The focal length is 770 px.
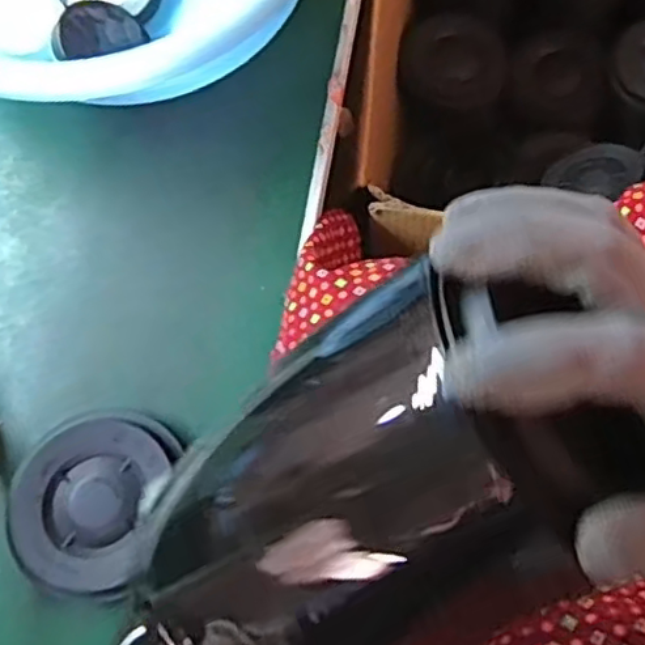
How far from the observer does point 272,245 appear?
2.031 feet

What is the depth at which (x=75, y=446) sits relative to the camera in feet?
1.92

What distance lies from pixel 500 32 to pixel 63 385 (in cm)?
56.3

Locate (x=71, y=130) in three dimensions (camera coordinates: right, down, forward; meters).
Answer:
(-0.198, -0.159, 0.644)

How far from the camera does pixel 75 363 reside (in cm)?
60.6

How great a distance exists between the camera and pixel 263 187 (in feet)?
2.06

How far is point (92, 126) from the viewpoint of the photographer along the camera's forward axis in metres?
0.65

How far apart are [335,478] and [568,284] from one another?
0.18m

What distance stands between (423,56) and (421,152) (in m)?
0.11

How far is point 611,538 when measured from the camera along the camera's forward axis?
0.21m

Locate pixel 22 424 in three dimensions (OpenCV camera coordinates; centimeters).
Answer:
(-20.5, 6.6, 60.1)

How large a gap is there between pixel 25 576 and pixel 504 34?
0.66 m

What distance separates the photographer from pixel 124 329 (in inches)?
23.79

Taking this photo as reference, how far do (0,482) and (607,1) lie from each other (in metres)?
0.70

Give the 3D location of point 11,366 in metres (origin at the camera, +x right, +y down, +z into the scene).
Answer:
(-0.219, 0.026, 0.611)

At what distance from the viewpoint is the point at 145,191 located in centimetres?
63.2

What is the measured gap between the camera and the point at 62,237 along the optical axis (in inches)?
24.54
